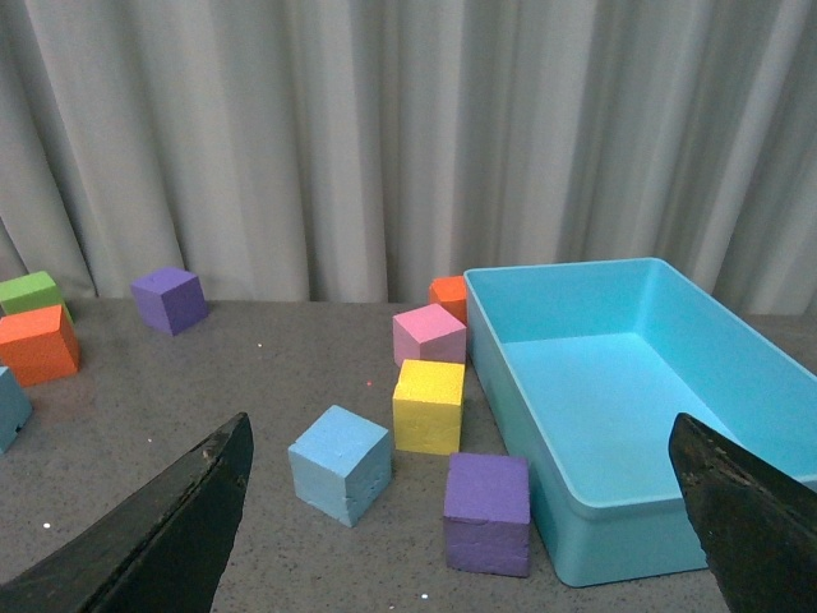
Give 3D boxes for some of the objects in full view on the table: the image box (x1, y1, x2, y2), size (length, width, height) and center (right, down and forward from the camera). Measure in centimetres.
purple cube: [443, 452, 531, 577], [6.0, 5.6, 6.4], [5.8, 15.5, 37.0] cm
light blue cube: [289, 405, 392, 527], [6.1, 6.0, 5.9], [-5.3, 13.4, 41.3] cm

